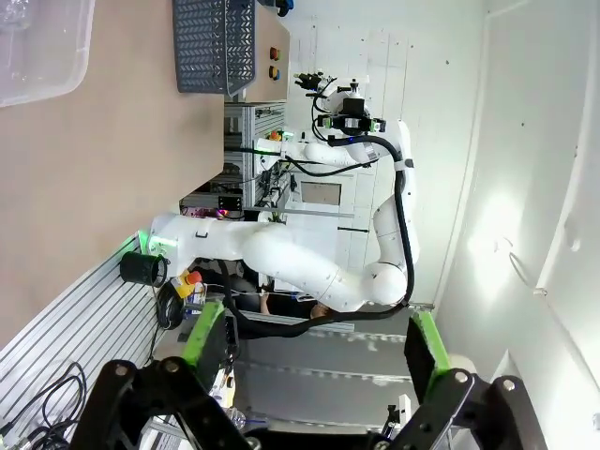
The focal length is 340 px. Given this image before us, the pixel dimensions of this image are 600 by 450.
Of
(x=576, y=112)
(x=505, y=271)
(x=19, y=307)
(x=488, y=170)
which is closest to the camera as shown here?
(x=19, y=307)

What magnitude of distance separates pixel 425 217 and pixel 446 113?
1092 mm

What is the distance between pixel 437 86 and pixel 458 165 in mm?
823

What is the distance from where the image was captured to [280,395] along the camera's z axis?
281.8 centimetres

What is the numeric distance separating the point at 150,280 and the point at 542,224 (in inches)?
98.74

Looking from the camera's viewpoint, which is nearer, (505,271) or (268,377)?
(505,271)

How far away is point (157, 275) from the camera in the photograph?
832 millimetres

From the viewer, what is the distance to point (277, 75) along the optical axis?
1790mm

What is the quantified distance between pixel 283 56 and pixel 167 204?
148.4cm

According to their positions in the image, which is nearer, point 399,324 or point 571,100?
point 571,100

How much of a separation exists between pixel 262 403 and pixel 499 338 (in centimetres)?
214.9

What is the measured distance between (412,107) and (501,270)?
1714 millimetres

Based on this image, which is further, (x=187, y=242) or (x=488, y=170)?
(x=488, y=170)

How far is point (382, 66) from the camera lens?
2.893m

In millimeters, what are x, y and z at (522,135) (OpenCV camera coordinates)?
(1823, -773, 2295)

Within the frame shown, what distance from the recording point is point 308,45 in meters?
2.908

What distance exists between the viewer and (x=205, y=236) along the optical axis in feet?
2.941

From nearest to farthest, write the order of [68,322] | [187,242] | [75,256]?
[75,256]
[68,322]
[187,242]

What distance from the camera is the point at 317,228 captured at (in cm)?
310.7

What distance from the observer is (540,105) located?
202.4 centimetres

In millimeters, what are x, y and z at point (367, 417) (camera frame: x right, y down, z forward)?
(596, 1668, 2670)

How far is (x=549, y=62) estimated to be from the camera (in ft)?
6.005

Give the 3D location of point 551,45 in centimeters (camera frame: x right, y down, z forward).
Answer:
(189.6, -138.9, 177.0)
